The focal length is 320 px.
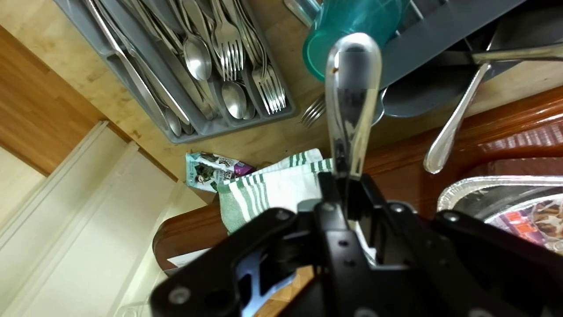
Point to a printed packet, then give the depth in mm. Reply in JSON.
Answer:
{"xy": [213, 169], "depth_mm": 650}

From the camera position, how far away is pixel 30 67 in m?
1.73

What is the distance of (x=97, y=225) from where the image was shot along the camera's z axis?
1715mm

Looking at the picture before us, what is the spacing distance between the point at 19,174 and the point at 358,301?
3.00 meters

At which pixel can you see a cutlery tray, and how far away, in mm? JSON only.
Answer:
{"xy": [216, 127], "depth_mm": 570}

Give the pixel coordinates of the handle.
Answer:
(354, 70)

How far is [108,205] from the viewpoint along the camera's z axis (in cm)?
179.8

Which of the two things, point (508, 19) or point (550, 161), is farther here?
point (550, 161)

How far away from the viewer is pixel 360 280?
0.264 ft

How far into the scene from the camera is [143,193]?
2015 millimetres

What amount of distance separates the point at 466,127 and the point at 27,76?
218.1 centimetres

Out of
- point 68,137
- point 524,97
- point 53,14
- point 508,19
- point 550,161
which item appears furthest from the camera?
point 68,137

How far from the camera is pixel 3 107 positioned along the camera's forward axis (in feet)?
6.52

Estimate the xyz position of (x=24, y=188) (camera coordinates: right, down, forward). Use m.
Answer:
(-1.881, 0.208, 2.347)

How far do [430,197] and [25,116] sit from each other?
94.72 inches

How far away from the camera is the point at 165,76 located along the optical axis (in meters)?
0.51

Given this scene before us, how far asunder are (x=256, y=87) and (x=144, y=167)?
1.79 m

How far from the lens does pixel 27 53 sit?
1.68m

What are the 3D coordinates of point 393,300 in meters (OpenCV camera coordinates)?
(0.028, 0.036, 0.083)

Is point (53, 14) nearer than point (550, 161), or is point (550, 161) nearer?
point (550, 161)
